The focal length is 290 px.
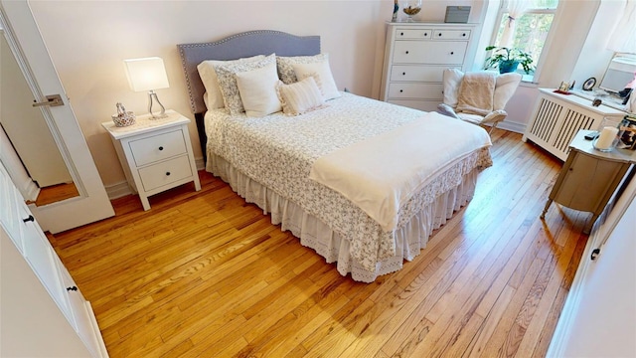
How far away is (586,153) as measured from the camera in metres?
1.94

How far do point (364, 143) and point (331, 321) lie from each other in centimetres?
104

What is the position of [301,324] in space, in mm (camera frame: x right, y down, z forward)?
(-86, 765, 1524)

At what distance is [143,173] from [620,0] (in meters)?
4.64

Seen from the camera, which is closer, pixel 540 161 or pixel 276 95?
pixel 276 95

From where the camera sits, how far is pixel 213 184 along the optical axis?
9.01 ft

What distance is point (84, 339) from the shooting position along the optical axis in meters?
1.16

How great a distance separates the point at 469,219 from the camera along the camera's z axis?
2.30m

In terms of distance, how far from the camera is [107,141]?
7.75 feet

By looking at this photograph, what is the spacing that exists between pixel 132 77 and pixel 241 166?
97cm

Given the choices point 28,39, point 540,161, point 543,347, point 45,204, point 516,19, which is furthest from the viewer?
point 516,19

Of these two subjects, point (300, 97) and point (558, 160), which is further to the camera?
point (558, 160)

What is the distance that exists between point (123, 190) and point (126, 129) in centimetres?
71

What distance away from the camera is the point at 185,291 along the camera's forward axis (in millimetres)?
1700

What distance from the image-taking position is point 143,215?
2320 mm

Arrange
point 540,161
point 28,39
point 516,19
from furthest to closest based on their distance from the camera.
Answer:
point 516,19 > point 540,161 > point 28,39

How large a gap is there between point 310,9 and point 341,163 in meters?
2.33

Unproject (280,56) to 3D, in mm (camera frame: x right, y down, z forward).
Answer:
(-381, -1256, 2969)

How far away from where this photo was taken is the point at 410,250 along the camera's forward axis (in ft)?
6.32

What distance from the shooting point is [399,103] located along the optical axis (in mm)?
4043

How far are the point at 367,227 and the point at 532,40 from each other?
3873 mm

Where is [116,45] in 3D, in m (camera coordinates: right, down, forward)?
(-1.49, -0.99, 2.15)
